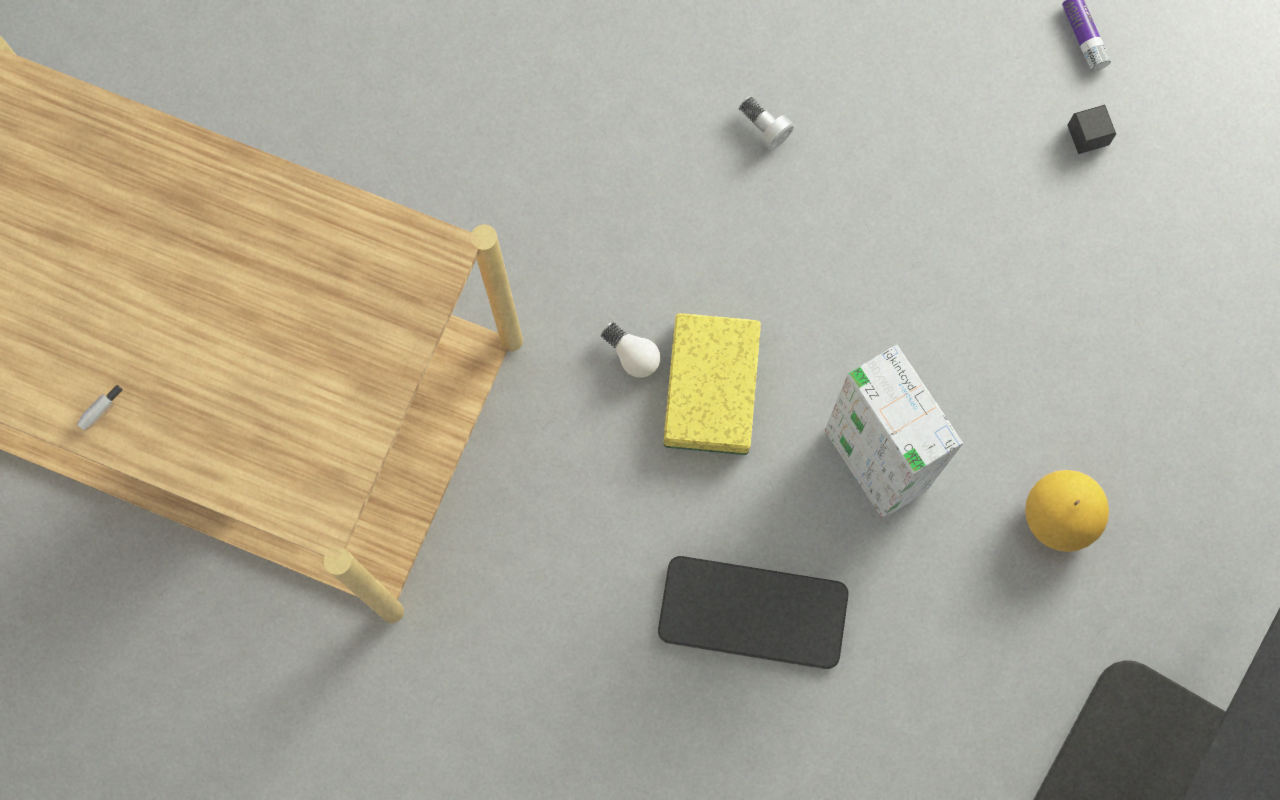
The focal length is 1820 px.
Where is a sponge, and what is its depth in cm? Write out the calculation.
Pixel: (712, 384)
Opposite edges: (706, 451), (718, 317)
Size in the image = √((718 − 706)² + (451 − 317)²) = 135 px
Actual size ≈ 11.1 cm
Depth = focal length × actual size / size in the image = 1820 × 11.1 / 135 = 149.6 cm
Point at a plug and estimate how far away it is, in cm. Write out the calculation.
Pixel: (98, 409)
Opposite edges: (81, 426), (120, 387)
Size in the image = √((120 − 81)² + (426 − 387)²) = 55 px
Actual size ≈ 3.6 cm
Depth = focal length × actual size / size in the image = 1820 × 3.6 / 55 = 119.1 cm
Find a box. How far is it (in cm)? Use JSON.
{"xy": [891, 431], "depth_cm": 129.1}
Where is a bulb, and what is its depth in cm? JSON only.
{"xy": [632, 351], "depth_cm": 146.3}
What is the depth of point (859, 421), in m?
1.348
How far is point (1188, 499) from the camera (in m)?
1.463
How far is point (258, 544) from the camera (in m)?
1.450
